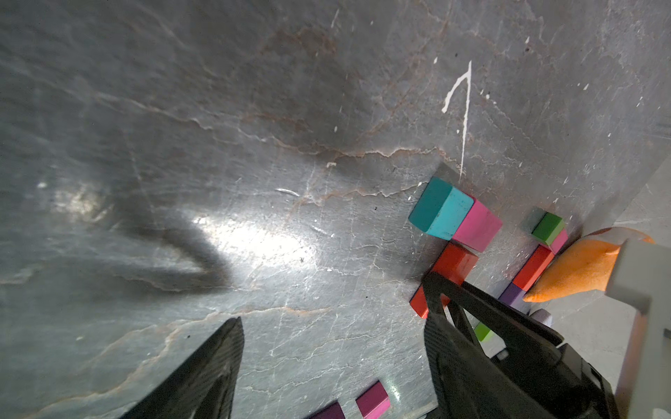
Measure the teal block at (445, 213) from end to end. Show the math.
Actual size ≈ 3.1 cm
Edges: (420, 197), (461, 223)
Apparent size = sqrt((461 - 420)^2 + (223 - 197)^2) = 49 px
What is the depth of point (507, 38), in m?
0.120
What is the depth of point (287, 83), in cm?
7.9
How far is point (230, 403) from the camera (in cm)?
8.5
